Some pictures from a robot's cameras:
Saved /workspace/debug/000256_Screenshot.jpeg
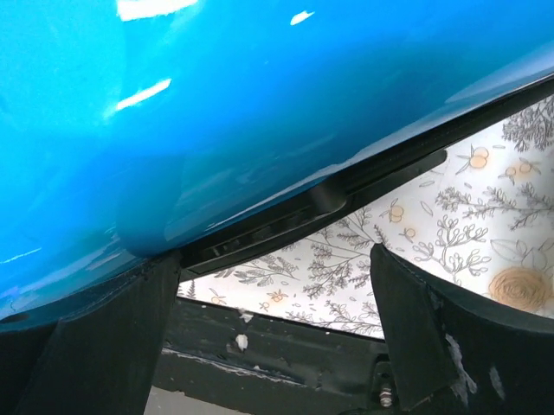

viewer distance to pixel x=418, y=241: 26.5 centimetres
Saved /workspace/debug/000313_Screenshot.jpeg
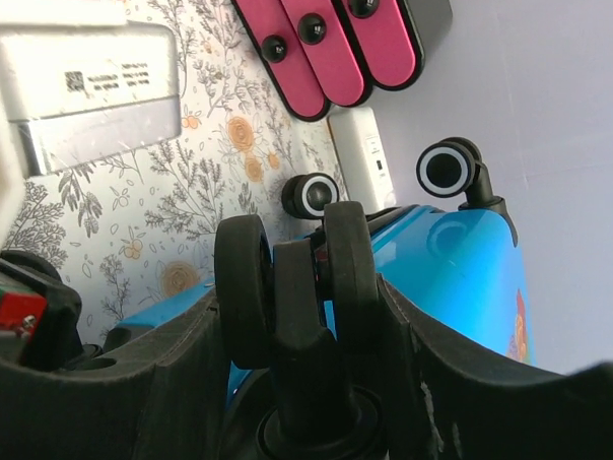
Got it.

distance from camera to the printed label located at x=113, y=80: 7.9 centimetres
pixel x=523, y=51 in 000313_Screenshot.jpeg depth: 50.9 centimetres
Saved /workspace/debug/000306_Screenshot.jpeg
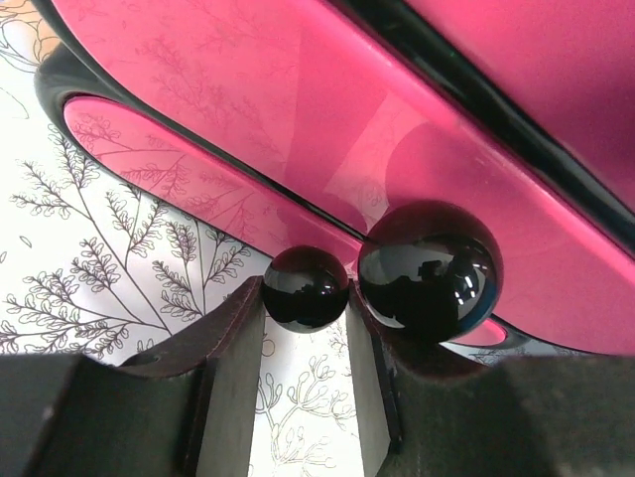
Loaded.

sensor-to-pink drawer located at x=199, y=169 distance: 11.8 centimetres
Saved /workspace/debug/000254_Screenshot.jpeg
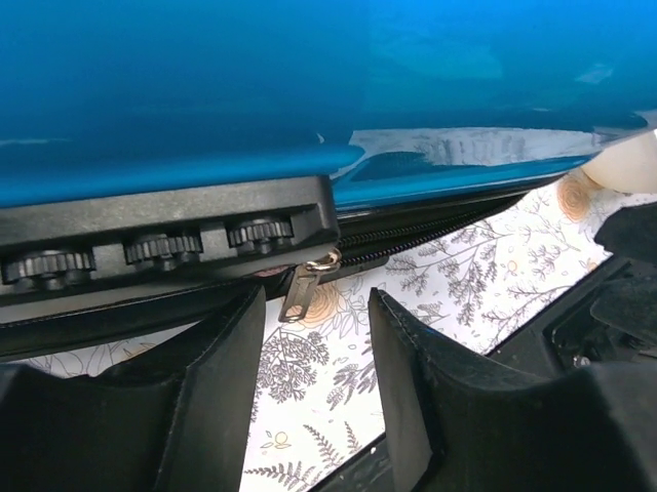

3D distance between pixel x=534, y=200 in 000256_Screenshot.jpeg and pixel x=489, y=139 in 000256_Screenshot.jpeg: 5.3 centimetres
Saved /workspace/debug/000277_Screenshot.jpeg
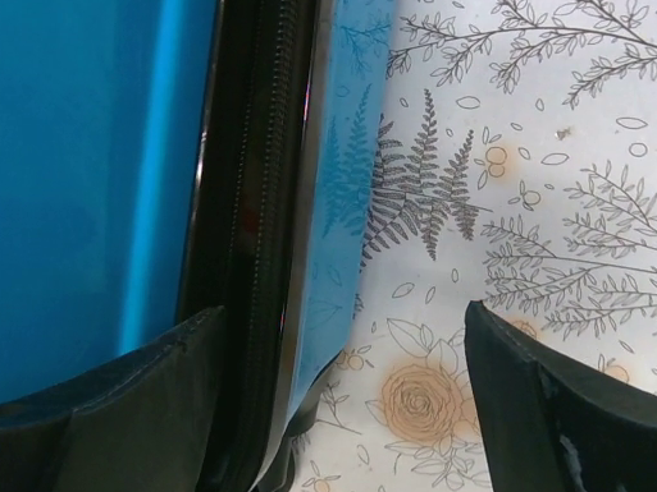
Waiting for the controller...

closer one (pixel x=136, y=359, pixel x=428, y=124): pixel x=136, y=359
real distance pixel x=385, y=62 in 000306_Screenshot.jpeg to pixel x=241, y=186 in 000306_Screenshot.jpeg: 6.5 centimetres
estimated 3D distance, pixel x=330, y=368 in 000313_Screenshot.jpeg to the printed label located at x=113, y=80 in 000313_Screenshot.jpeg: 9.0 centimetres
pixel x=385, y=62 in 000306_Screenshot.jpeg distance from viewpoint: 6.5 centimetres
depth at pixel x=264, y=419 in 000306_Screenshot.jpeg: 15.7 centimetres
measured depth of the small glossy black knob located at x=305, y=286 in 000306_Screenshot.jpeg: 12.7 centimetres
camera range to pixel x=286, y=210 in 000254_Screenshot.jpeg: 7.1 centimetres
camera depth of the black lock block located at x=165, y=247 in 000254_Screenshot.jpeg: 6.4 centimetres
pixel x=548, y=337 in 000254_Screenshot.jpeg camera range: 32.8 centimetres
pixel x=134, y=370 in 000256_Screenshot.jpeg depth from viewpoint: 10.2 centimetres
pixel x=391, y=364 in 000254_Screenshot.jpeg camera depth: 10.6 centimetres
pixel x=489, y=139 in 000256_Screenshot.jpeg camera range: 23.4 centimetres
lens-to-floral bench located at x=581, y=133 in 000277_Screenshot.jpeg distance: 20.7 centimetres
